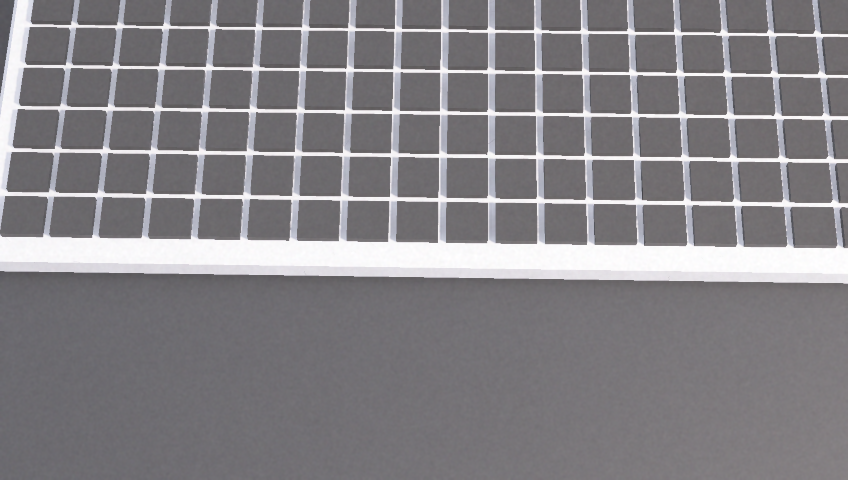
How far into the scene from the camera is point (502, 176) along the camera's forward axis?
1.840 ft

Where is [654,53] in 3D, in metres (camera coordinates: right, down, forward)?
(0.093, -0.075, 0.582)

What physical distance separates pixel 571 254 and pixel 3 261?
0.715ft

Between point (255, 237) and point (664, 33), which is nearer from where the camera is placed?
point (255, 237)

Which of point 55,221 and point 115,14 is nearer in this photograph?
point 55,221

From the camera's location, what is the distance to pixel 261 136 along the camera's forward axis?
56.8 cm

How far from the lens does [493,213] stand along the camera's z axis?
55.8 centimetres

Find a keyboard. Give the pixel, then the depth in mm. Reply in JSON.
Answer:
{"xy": [428, 138], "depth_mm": 568}

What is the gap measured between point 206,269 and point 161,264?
0.057 ft

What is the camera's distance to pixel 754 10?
0.59 metres

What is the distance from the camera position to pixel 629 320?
0.56 m

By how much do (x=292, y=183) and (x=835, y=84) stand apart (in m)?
0.22

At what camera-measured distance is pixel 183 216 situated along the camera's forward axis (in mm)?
555

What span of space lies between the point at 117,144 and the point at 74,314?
69 millimetres

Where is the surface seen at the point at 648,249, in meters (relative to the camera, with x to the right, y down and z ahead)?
(0.086, 0.004, 0.552)

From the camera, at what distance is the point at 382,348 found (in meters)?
0.55

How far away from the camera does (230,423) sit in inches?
21.27
